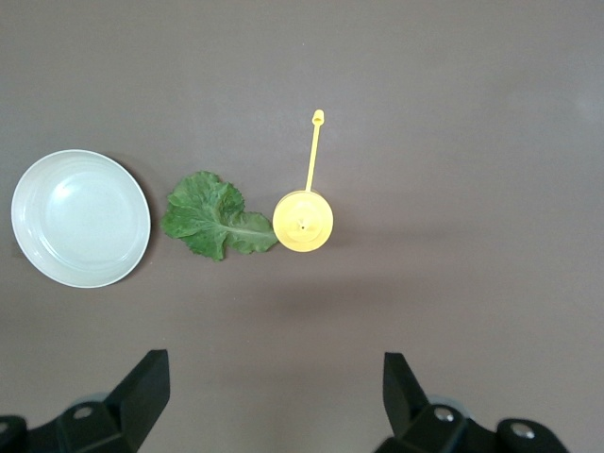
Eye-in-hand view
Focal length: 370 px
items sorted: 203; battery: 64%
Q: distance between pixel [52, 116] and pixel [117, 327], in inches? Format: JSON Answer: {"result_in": 12.8}
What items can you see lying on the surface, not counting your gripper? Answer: A plate, a green leaf and a yellow strainer-like utensil
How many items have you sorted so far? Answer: I have sorted 203 items so far.
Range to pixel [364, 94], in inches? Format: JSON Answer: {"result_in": 20.1}
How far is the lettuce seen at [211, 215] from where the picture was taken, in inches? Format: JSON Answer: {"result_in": 20.5}
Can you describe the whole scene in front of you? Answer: A round white plate, a leafy green piece and a yellow round utensil with a thin handle lie in a row on a plain grayish-brown surface. The leaf is in the middle, touching or nearly touching the yellow utensil. Two black gripper fingers show at the bottom of the view.
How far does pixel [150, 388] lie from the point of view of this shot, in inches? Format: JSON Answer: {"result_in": 5.2}
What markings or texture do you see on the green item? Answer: Pale branching veins and crinkled edges
